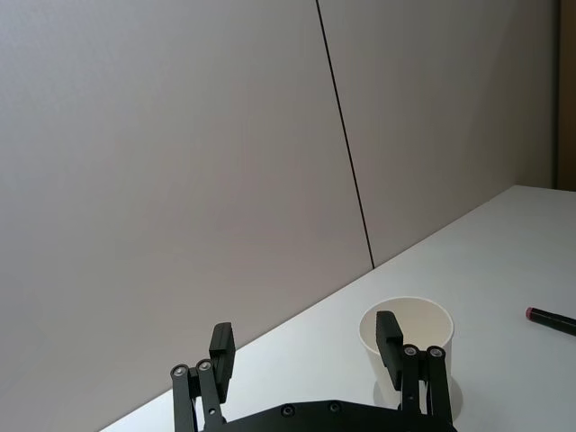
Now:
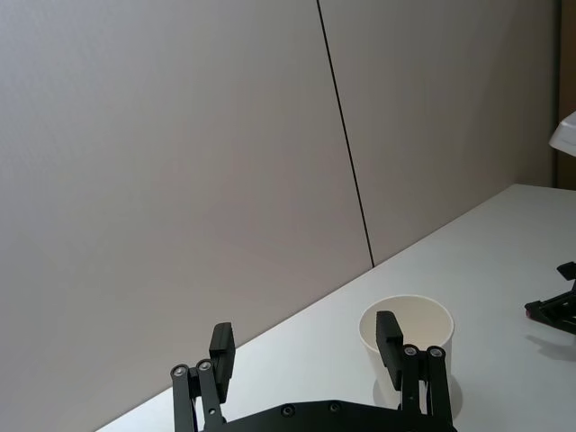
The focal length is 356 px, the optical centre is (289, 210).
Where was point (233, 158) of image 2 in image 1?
[233, 160]
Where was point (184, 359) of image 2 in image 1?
[183, 360]
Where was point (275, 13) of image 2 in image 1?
[275, 15]
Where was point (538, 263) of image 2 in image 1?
[539, 264]
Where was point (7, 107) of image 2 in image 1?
[8, 109]
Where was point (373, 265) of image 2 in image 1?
[374, 267]
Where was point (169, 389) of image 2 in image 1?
[169, 390]
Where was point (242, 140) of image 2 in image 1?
[242, 142]
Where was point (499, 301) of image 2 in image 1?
[500, 302]
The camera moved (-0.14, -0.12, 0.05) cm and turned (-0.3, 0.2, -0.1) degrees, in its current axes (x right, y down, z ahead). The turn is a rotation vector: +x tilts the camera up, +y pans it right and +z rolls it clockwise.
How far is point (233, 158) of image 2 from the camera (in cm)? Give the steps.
Match in image 1: (233, 160)
Lens distortion: small
Without the rotation = (233, 160) rotated by (0.3, -0.2, 0.1) degrees = (232, 158)
Disparity in x = 232 - 233 = -1 px, too small to triangulate
Estimated depth ≈ 47.7 cm
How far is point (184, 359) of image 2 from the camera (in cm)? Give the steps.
Match in image 1: (183, 360)
Lens distortion: small
Without the rotation = (183, 360) rotated by (0.3, -0.2, 0.1) degrees = (182, 358)
Disparity in x = 182 - 184 = -2 px, too small to triangulate
Estimated depth ≈ 49.8 cm
